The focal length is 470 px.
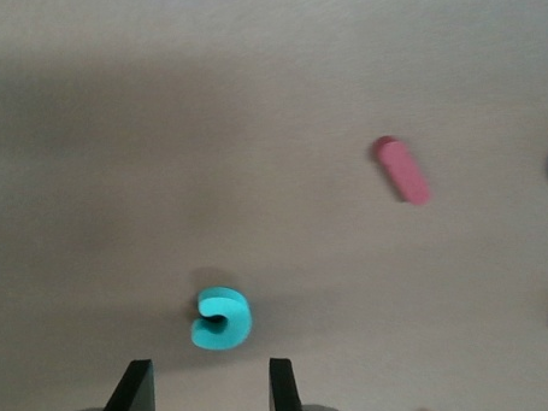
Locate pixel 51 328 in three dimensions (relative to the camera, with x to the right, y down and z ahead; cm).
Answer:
(-8.7, 4.8, 17.5)

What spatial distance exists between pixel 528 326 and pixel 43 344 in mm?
212

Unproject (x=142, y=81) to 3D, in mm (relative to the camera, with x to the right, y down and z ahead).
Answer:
(-42, -40, 148)

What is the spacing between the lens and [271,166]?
0.17m

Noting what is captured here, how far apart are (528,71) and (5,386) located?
0.769 feet

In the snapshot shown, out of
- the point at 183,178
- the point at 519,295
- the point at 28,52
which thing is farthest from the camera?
the point at 519,295

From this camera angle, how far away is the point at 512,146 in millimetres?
184

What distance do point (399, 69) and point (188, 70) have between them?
0.07m

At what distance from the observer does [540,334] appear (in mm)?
225

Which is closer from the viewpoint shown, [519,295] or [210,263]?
[210,263]

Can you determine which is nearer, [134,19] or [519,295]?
[134,19]

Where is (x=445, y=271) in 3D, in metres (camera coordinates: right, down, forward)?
(0.071, 0.028, 0.201)

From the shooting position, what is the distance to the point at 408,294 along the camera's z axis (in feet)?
0.66

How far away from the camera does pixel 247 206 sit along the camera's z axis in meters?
0.17

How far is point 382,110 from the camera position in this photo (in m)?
0.17

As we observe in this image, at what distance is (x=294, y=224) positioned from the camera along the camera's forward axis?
7.03 inches

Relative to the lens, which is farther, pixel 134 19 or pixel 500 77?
pixel 500 77

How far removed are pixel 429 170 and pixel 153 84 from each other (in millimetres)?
106

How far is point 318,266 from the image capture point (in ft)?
0.62

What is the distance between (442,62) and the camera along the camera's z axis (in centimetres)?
16.5

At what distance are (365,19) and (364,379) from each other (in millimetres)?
153

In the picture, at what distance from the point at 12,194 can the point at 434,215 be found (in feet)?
0.51

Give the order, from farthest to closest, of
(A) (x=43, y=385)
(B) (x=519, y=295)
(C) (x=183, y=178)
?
(B) (x=519, y=295) > (A) (x=43, y=385) > (C) (x=183, y=178)
